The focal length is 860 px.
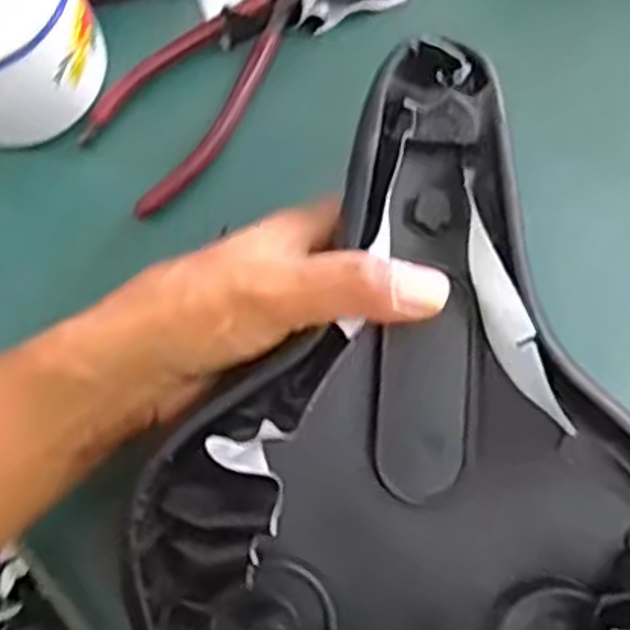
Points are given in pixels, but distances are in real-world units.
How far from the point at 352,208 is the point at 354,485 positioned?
0.10 metres

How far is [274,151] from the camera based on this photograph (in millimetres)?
404

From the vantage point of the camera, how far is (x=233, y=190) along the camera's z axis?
40.1 centimetres

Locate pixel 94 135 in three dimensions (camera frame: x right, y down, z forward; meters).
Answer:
(-0.101, -0.082, 0.382)

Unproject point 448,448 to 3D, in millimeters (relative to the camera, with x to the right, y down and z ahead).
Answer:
(44, 42, 295)

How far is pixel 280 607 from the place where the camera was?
29.2 cm

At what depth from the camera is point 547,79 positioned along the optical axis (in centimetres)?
40.1

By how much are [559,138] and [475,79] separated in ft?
0.35

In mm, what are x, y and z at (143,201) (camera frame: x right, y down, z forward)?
(-76, -51, 372)

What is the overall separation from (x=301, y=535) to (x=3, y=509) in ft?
0.33

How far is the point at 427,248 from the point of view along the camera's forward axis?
0.983ft

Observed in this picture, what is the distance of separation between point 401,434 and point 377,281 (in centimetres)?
5.7

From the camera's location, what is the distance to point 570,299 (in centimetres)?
37.3

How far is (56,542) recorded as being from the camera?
0.36m

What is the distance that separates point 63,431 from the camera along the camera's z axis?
0.29 m

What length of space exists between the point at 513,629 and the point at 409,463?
59 millimetres

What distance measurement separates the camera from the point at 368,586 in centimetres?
31.0
